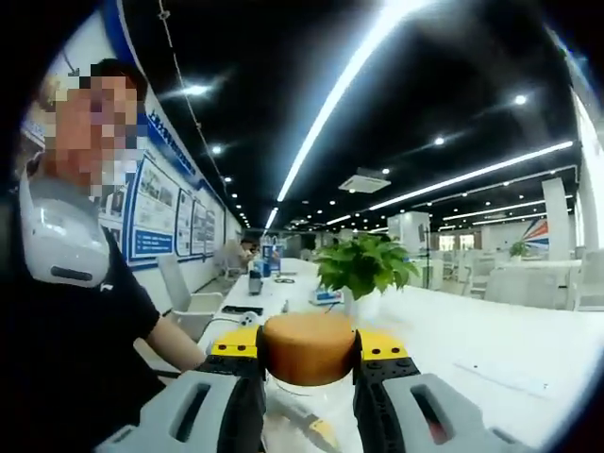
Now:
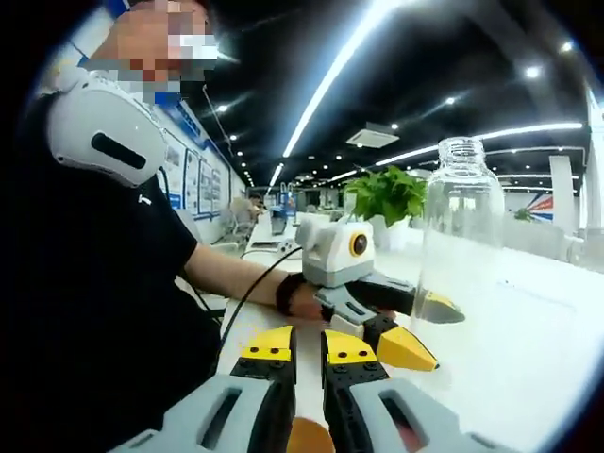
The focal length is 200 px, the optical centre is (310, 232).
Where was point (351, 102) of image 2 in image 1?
[342, 147]
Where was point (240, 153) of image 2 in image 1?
[235, 195]
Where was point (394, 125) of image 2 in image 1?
[386, 170]
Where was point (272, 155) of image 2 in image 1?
[266, 198]
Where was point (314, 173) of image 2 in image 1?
[309, 217]
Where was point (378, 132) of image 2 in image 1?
[370, 177]
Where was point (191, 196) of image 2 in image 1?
[183, 237]
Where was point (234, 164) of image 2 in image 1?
[229, 205]
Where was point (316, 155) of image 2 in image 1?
[310, 200]
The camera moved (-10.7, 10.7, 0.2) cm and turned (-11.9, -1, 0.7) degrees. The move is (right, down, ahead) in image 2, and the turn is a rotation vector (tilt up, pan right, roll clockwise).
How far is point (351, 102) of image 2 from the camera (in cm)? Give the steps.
In image 1: (342, 147)
Lens distortion: too large to triangulate
Depth ≈ 283.3 cm
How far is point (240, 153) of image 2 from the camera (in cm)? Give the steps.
In image 1: (235, 195)
Lens distortion: too large to triangulate
Depth ≈ 519.2 cm
